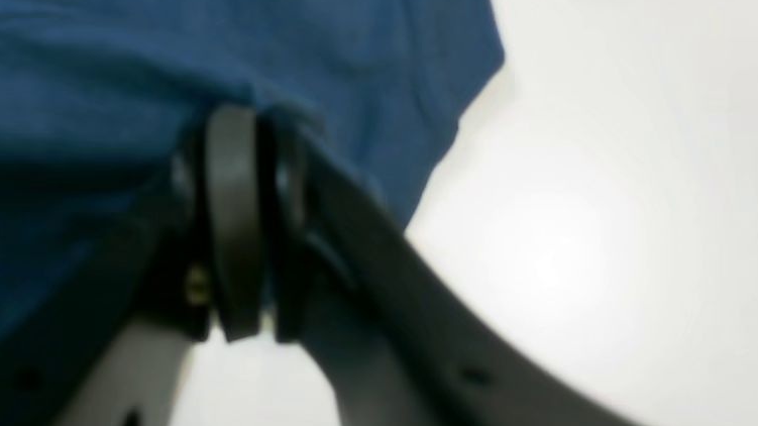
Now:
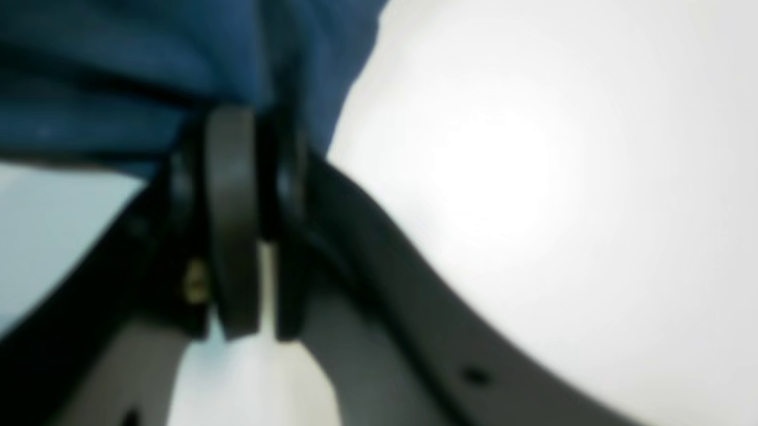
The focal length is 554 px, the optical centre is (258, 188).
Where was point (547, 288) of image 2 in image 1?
[662, 383]
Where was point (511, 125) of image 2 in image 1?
[625, 269]
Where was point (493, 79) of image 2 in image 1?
[610, 239]
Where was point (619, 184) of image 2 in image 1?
[704, 307]
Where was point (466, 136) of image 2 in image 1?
[595, 277]
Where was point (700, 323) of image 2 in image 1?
out of view
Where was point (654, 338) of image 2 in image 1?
[747, 421]
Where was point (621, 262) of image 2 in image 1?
[714, 363]
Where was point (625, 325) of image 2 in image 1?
[723, 411]
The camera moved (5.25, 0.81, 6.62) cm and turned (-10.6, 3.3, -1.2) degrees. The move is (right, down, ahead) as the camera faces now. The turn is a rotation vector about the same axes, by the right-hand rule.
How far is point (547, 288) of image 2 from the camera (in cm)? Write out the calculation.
Same point in image 1: (662, 383)
Lens distortion: small
With the camera's turn undone = (662, 383) rotated by (10.6, -3.3, 1.2) degrees = (596, 276)
Disparity in x = 596 - 547 = 49 px
Pixels from centre = 596 - 258 = 338 px
Depth = (focal length * move right - pixels from centre * move ahead) / disparity = (554 * 5.25 - 338 * 6.62) / 49 = (2908.5 - 2237.56) / 49 = 670.94 / 49 = 13.7 cm
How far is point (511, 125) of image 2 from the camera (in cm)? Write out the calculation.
Same point in image 1: (625, 269)
Lens distortion: small
With the camera's turn undone = (625, 269) rotated by (10.6, -3.3, 1.2) degrees = (577, 172)
Disparity in x = 577 - 511 = 66 px
Pixels from centre = 577 - 258 = 319 px
Depth = (focal length * move right - pixels from centre * move ahead) / disparity = (554 * 5.25 - 319 * 6.62) / 66 = (2908.5 - 2111.78) / 66 = 796.72 / 66 = 12.1 cm
